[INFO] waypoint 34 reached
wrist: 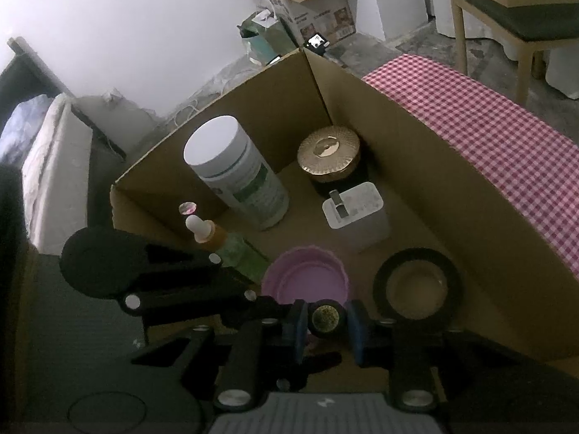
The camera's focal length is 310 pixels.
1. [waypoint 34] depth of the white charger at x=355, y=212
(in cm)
23.2 cm.
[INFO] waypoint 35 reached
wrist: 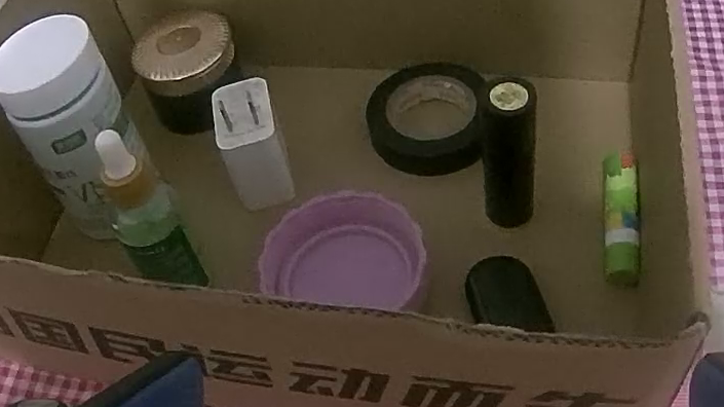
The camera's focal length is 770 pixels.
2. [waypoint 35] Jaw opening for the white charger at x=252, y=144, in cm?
2.7 cm.
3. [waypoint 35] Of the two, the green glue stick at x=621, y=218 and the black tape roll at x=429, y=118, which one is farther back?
The black tape roll.
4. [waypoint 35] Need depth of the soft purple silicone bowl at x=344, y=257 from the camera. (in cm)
31.9 cm.
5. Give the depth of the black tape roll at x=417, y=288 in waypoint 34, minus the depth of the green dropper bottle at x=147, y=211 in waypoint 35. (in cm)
-5.2 cm.
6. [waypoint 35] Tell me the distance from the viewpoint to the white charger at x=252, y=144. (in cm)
32.1 cm.
